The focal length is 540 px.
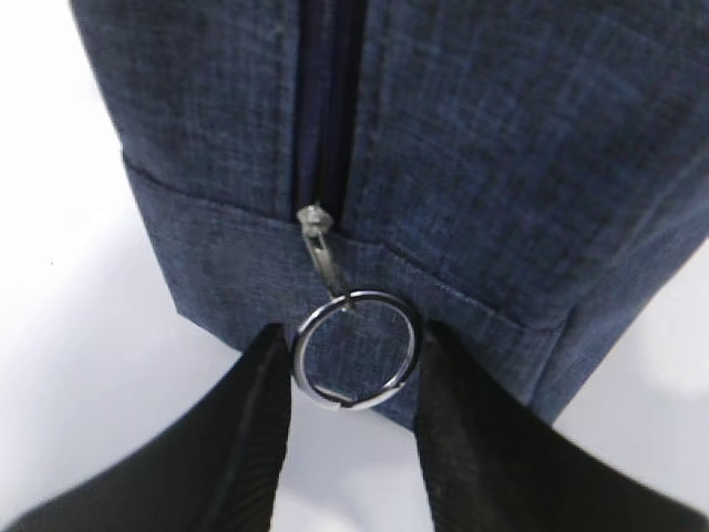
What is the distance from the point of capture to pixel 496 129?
0.255 feet

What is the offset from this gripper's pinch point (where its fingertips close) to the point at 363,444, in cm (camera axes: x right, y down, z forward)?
(0.3, 3.9, 5.6)

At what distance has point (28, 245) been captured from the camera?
245 millimetres

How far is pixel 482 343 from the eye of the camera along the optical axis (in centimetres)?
11.3

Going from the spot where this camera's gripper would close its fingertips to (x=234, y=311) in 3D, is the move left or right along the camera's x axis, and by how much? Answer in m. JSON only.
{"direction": "left", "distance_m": 0.031}

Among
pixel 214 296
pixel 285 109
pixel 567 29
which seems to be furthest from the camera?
pixel 214 296

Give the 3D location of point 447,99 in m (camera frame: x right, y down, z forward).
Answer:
(0.013, -0.021, 0.078)

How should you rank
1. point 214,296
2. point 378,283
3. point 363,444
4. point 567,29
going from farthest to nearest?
point 363,444 → point 214,296 → point 378,283 → point 567,29

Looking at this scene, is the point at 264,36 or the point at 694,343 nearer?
the point at 264,36

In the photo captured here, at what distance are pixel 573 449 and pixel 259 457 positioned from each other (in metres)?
0.047

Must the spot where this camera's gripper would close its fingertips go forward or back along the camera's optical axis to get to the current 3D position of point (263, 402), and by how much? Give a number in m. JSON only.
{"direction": "back", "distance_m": 0.032}

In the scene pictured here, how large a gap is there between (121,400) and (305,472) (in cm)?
7.3

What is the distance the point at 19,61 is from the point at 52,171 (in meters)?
0.115

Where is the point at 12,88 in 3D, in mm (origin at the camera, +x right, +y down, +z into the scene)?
(-201, -92, 320)

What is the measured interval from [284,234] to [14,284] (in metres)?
0.178

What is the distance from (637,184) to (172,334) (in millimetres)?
179

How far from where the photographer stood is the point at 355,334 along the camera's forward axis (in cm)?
12.8

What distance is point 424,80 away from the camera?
0.077m

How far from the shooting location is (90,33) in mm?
90

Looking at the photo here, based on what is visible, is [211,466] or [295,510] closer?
[211,466]

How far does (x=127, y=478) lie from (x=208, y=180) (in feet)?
0.191

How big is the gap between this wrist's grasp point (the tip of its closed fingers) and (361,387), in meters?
0.026

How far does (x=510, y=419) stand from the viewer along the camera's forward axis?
0.264 feet

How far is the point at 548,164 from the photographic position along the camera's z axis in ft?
0.256

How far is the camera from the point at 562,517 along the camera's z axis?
0.057 m

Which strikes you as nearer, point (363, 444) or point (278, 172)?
point (278, 172)

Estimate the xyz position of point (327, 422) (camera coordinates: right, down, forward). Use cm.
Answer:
(-1.0, 5.9, 18.3)
